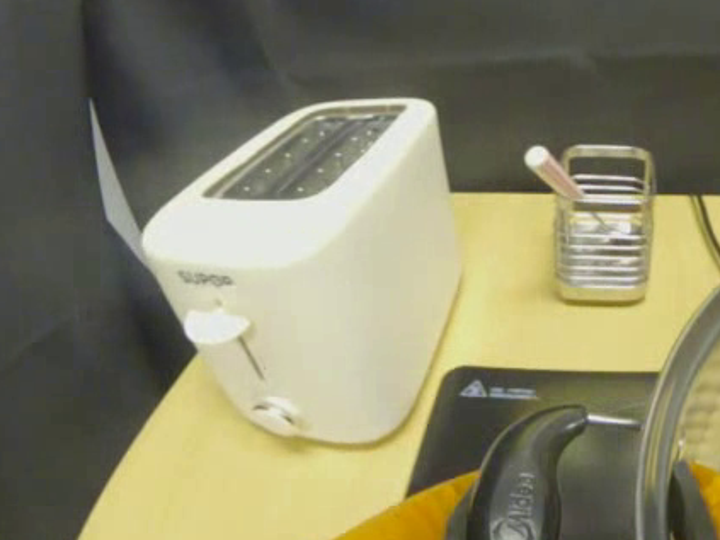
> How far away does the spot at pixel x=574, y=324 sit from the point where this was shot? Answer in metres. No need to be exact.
About 0.40 m.
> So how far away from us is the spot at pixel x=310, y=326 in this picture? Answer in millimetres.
It's about 278 mm away.
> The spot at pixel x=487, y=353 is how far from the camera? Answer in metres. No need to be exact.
Depth: 0.40 m.
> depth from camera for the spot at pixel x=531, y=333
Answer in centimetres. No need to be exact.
Approximately 41 cm.
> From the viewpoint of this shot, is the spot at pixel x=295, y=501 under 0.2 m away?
No.
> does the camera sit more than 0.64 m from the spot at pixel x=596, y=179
No.
